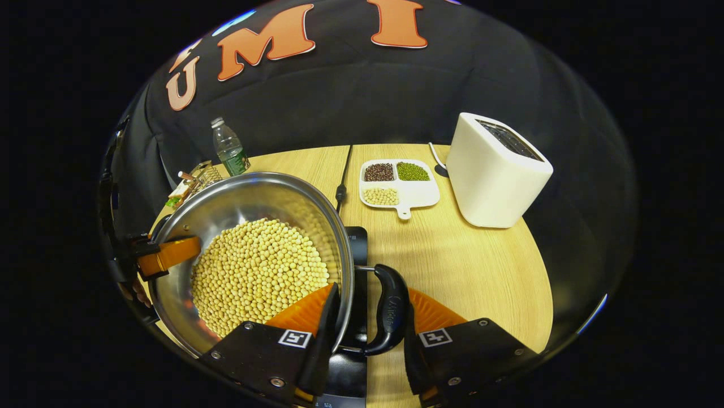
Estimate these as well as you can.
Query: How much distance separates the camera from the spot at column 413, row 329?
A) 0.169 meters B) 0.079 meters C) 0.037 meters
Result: B
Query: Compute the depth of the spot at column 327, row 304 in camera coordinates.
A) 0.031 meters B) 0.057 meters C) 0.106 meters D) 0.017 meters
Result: C
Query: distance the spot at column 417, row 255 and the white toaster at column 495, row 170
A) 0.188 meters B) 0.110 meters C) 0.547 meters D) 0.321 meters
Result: A
